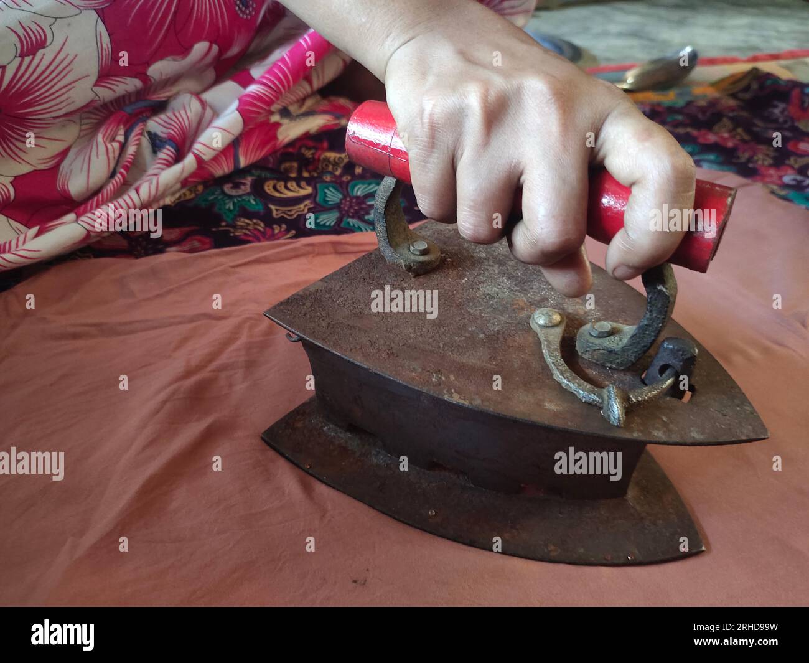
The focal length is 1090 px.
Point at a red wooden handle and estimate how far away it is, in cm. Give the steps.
Position in the image: (601, 205)
Endpoints: (345, 134), (720, 234)
Size in the image = sqrt((720 - 345)**2 + (234 - 134)**2) = 388 px
Actual size ~ 13.9 cm
Depth = focal length * actual size / size in the image = 1090 * 13.9 / 388 = 39.0 cm
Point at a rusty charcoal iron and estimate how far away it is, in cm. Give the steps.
Position in the image: (521, 430)
Endpoints: (266, 312), (760, 438)
Size in the image = sqrt((760 - 266)**2 + (438 - 312)**2) = 510 px
Actual size ~ 21.5 cm
Depth = focal length * actual size / size in the image = 1090 * 21.5 / 510 = 46.0 cm
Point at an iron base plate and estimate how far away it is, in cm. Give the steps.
Position in the image: (494, 510)
Endpoints: (261, 436), (701, 549)
Size in the image = sqrt((701 - 261)**2 + (549 - 436)**2) = 454 px
Actual size ~ 19.6 cm
Depth = focal length * actual size / size in the image = 1090 * 19.6 / 454 = 47.1 cm
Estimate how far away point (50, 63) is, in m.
0.56
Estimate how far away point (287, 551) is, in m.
0.45
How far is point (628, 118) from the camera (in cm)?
37.9
